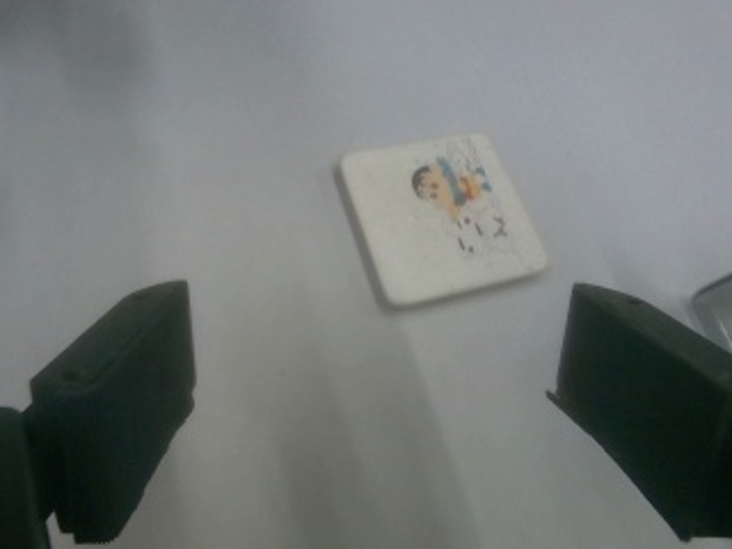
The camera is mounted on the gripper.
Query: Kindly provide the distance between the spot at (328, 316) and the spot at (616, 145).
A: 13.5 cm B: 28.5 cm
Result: A
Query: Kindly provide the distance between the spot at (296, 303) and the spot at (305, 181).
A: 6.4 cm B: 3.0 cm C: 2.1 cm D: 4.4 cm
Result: D
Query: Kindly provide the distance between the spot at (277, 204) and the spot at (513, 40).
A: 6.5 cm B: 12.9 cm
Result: B
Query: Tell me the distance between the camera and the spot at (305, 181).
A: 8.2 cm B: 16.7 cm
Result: B
